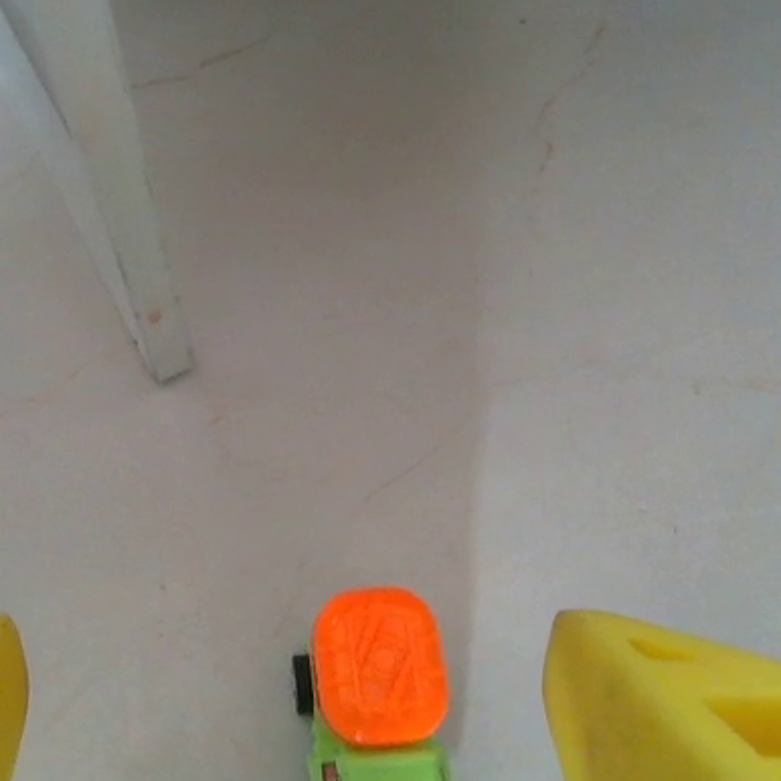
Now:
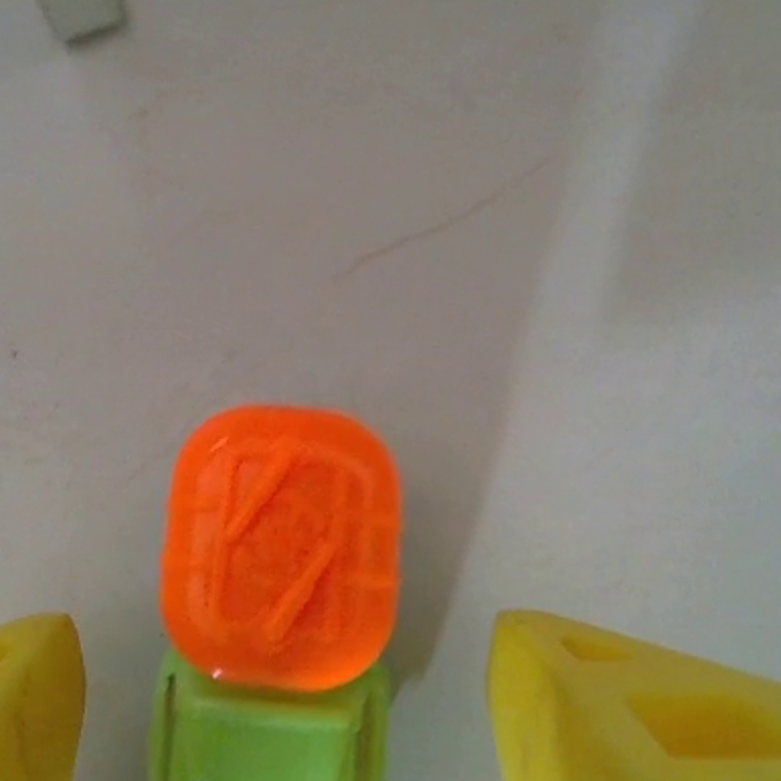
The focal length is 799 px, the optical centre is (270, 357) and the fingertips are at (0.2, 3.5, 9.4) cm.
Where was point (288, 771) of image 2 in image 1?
out of view
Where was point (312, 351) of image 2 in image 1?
[350, 555]
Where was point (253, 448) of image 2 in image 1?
[358, 612]
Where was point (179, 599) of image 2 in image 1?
[335, 704]
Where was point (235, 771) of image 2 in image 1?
out of view
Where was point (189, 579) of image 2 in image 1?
[338, 690]
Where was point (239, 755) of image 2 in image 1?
out of view
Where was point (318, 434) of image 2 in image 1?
[389, 598]
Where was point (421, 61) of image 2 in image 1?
[380, 370]
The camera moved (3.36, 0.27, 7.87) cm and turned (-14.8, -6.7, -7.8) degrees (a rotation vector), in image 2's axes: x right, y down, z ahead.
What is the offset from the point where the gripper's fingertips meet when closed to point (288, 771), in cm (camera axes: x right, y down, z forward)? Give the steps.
In image 1: out of view, so can't triangulate
Depth ≈ 8.1 cm
Right of the camera = (x − centre x) × depth / focal length = (288 − 270) × 8.1 / 799 = 0.2 cm
Down from the camera = (y − centre y) × depth / focal length = (771 − 357) × 8.1 / 799 = 4.2 cm
Offset = (right, down, depth) − fingertips = (0.2, 4.2, 8.1) − (0.2, 3.5, 9.4) = (0.0, 0.7, -1.3) cm
Between the fingers? yes
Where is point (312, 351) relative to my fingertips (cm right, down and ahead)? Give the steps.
In image 1: (350, 555)
Lens distortion: small
Corrected for the turn = (350, 555) rotated by (14.8, 6.7, 7.8) degrees = (429, 362)
Shift in x = 429 − 312 = 117 px
Pixels from centre = 429 − 270 = 159 px
Depth = (focal length × move right − pixels from centre × move ahead) / shift = (799 × 3.36 − 159 × 7.87) / 117 = (2684.64 − 1251.33) / 117 = 1433.31 / 117 = 12.3 cm
Right of the camera = (x − centre x) × depth / focal length = (312 − 270) × 12.3 / 799 = 0.6 cm
Down from the camera = (y − centre y) × depth / focal length = (351 − 357) × 12.3 / 799 = -0.1 cm
Offset = (right, down, depth) − fingertips = (0.6, -0.1, 12.3) − (0.2, 3.5, 9.4) = (0.4, -3.6, 2.9) cm
Between the fingers? no
